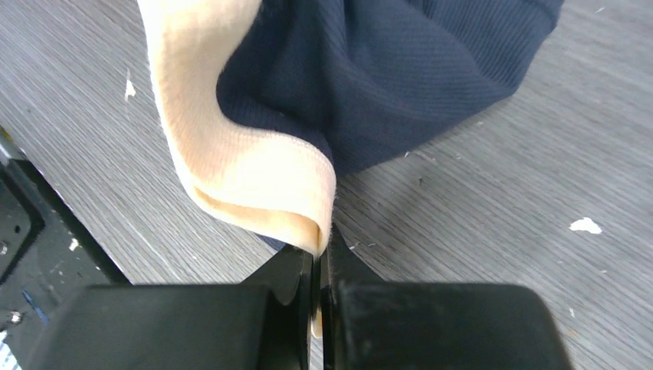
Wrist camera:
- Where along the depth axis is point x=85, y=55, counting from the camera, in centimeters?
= 25.1
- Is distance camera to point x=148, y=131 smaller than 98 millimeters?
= nope
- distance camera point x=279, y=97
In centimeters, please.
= 13.6
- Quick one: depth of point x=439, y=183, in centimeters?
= 16.3
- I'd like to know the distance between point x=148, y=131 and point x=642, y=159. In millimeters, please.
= 269
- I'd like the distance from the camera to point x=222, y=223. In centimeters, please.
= 20.1
